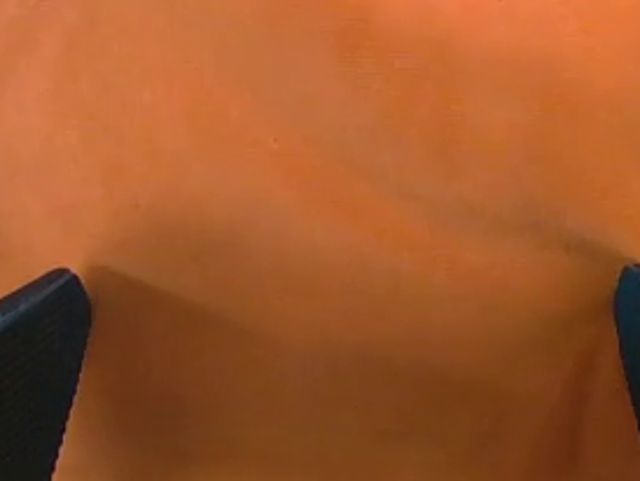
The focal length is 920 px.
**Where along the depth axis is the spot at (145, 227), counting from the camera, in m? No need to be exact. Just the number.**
0.15

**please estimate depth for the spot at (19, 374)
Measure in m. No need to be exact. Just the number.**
0.13

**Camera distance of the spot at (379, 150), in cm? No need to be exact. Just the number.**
14

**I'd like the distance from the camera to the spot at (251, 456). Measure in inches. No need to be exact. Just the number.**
6

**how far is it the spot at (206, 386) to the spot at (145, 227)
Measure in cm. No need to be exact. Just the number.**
3

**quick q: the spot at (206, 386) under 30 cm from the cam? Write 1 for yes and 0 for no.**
1

